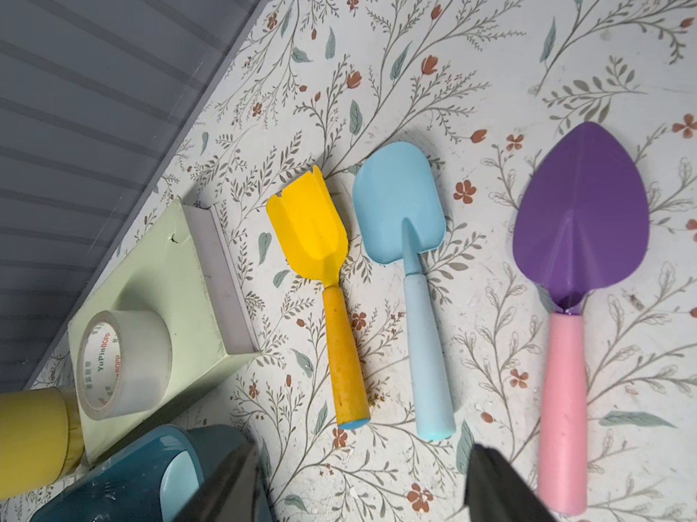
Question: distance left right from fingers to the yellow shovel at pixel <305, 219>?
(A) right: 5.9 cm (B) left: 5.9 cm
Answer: (B) left: 5.9 cm

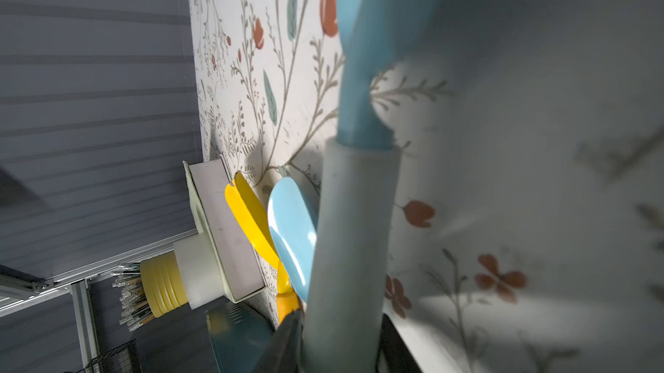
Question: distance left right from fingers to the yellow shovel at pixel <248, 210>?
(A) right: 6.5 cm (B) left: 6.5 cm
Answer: (B) left: 6.5 cm

